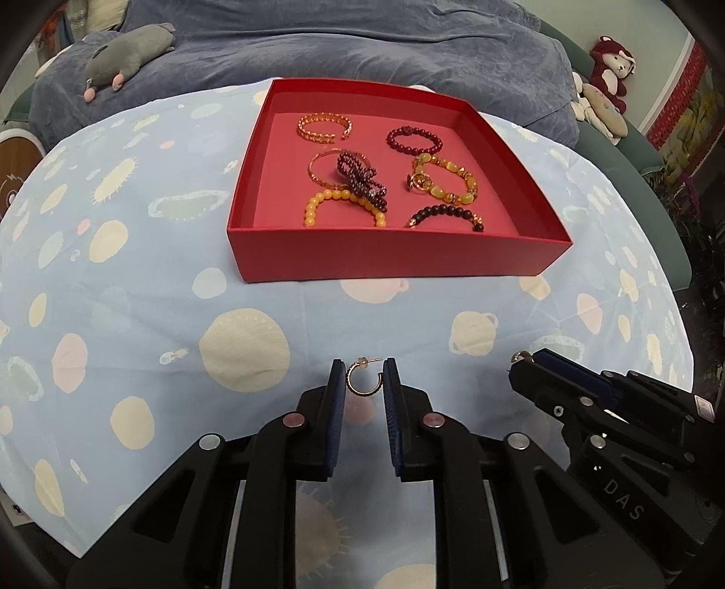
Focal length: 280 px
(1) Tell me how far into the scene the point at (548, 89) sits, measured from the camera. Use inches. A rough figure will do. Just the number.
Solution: 30
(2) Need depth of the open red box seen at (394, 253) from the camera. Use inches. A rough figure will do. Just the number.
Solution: 6
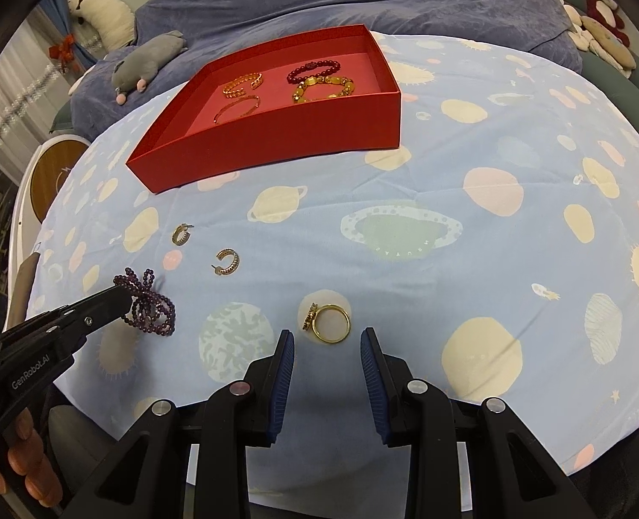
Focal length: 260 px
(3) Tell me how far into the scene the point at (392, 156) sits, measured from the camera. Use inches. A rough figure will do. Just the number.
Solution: 7
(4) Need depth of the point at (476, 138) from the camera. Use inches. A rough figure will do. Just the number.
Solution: 7
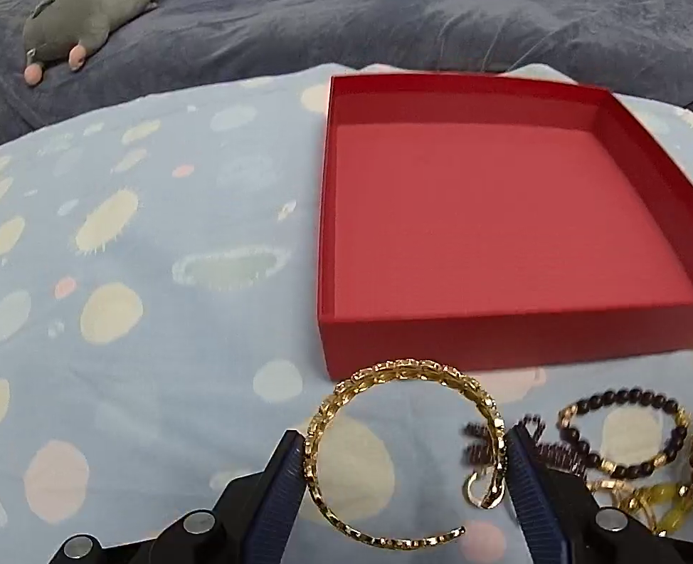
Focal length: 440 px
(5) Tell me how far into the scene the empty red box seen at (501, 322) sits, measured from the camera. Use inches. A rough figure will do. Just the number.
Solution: 7
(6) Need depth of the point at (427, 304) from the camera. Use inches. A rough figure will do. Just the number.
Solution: 9
